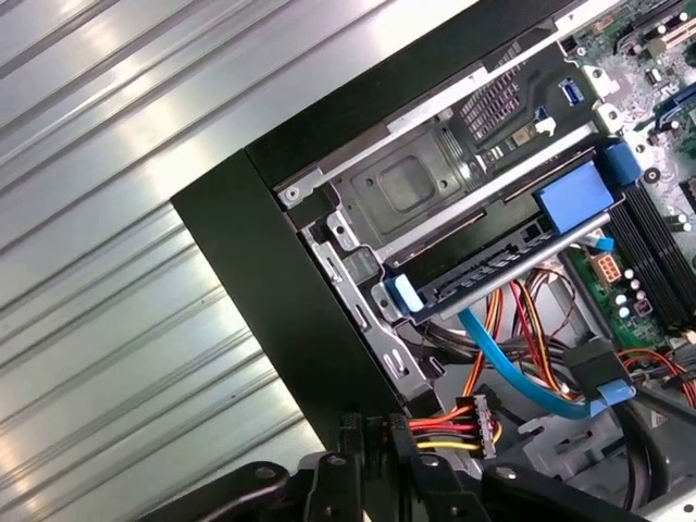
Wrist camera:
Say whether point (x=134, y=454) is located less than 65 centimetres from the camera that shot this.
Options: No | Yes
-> Yes
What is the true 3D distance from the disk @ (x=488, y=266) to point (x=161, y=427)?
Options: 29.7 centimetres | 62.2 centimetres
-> 29.7 centimetres
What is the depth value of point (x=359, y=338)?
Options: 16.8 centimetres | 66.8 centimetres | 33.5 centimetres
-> 16.8 centimetres
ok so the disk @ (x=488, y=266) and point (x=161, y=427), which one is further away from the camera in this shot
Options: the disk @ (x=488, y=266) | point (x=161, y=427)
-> point (x=161, y=427)
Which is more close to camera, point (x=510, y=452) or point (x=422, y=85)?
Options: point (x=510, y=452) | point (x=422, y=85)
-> point (x=422, y=85)
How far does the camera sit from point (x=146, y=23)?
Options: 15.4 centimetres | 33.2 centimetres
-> 33.2 centimetres
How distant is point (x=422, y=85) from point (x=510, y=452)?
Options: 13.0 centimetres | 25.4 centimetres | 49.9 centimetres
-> 25.4 centimetres
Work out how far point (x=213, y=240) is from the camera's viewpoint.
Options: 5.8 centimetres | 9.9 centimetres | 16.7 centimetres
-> 16.7 centimetres
